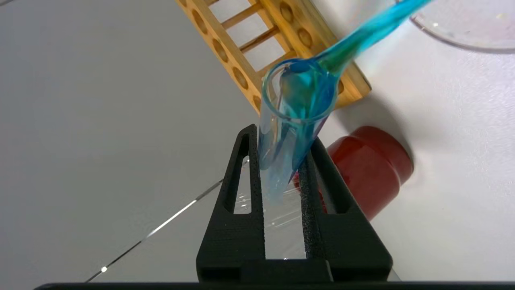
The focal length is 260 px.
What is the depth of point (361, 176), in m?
0.225
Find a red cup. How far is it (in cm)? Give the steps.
Location: (369, 155)
Endpoints: (353, 132), (394, 197)
Apparent size = √((394 - 353)² + (197 - 132)²) = 77 px
Physical size ≈ 7.2 cm
Distance from the camera = focal length × physical size / apparent size = 260 × 7.2 / 77 = 24.3 cm
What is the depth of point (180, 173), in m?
0.411
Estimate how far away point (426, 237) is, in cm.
30.2
